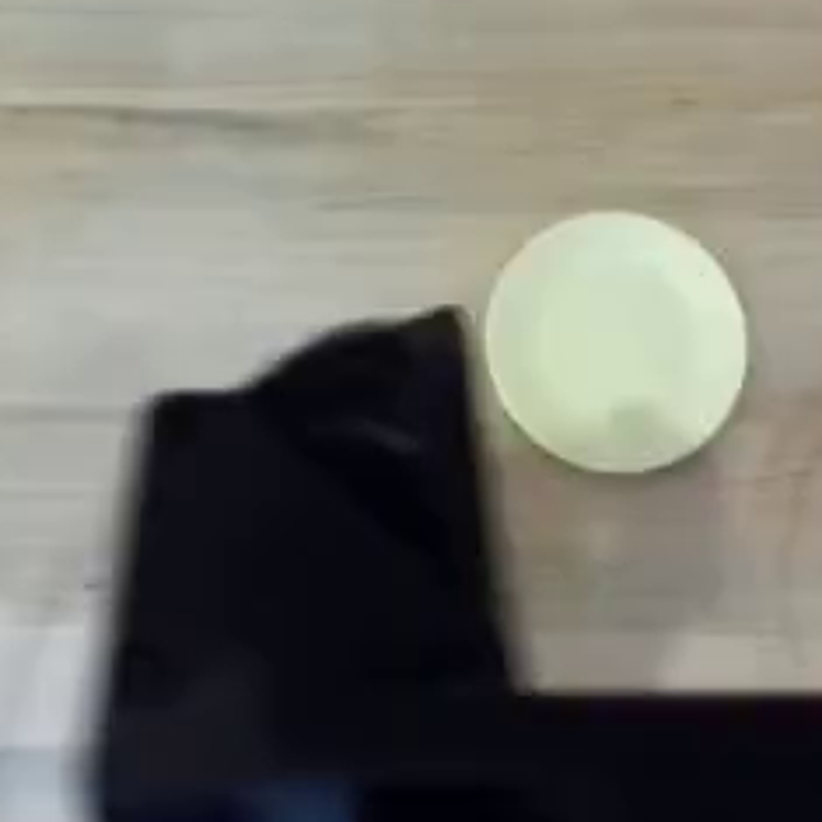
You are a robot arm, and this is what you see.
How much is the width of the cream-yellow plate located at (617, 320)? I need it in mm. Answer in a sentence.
The cream-yellow plate located at (617, 320) is roughly 113 mm across.
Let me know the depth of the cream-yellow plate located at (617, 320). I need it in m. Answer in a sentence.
Along the camera's viewing axis, the cream-yellow plate located at (617, 320) is 0.565 m out.
